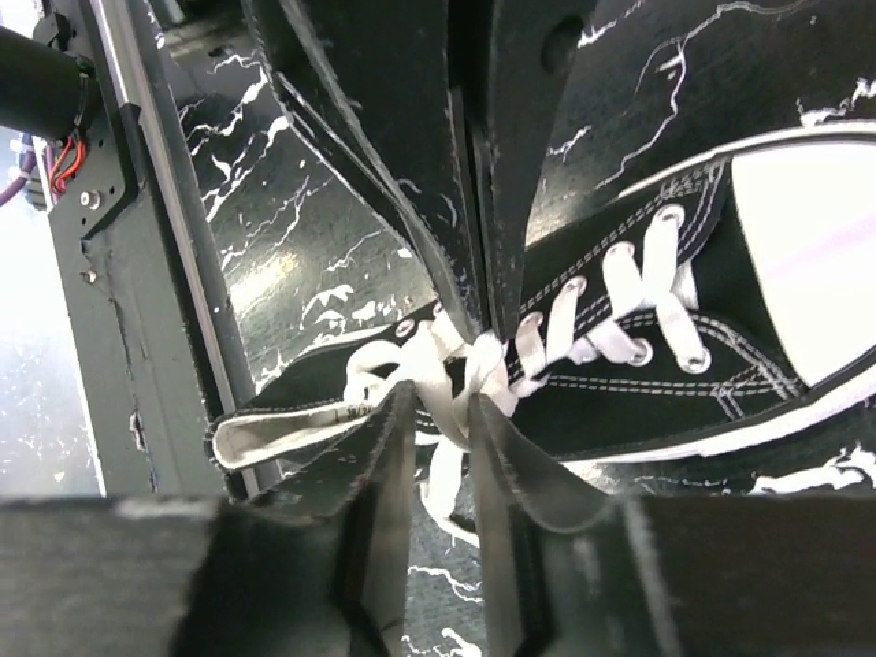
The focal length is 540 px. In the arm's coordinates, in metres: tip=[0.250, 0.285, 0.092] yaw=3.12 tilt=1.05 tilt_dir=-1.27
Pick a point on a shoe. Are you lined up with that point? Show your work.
Shoe: pixel (694, 315)
Going straight down, the gripper lands at: (437, 404)
Gap right in the picture ≈ 0.063 m
Gap up in the picture ≈ 0.024 m
Picture right, in the arm's axes = (cos(yaw), sin(yaw)) = (cos(3.12), sin(3.12)) = (-1.000, 0.022)
Picture up, in the arm's axes = (-sin(yaw), cos(yaw)) = (-0.022, -1.000)
Move = gap right × picture right + gap up × picture up = 0.063 × (-1.000, 0.022) + 0.024 × (-0.022, -1.000) = (-0.064, -0.023) m
New position = tip + move = (0.250, 0.285) + (-0.064, -0.023) = (0.186, 0.262) m
Distance to move = √((-0.064)² + (-0.023)²) = 0.068 m
Lined up (within 0.02 m)? 0.068 ≥ 0.02, so no
